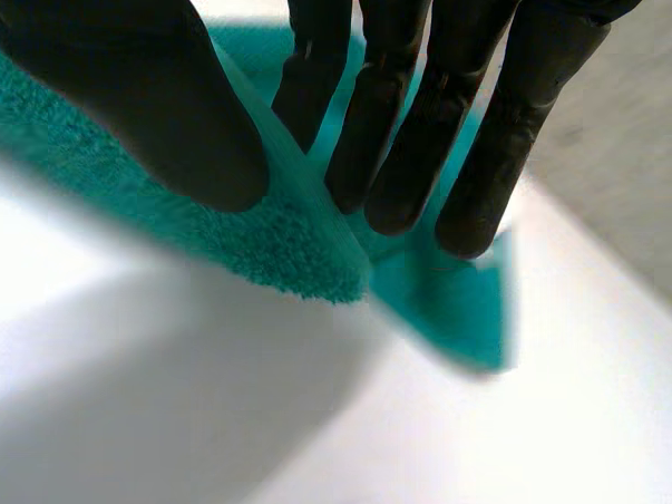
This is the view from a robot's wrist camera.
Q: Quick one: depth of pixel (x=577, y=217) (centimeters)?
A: 57.8 centimeters
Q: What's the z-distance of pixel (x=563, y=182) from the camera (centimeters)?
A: 57.9 centimeters
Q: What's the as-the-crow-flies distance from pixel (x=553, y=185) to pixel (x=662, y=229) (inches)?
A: 5.2 inches
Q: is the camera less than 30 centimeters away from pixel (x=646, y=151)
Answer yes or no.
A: No
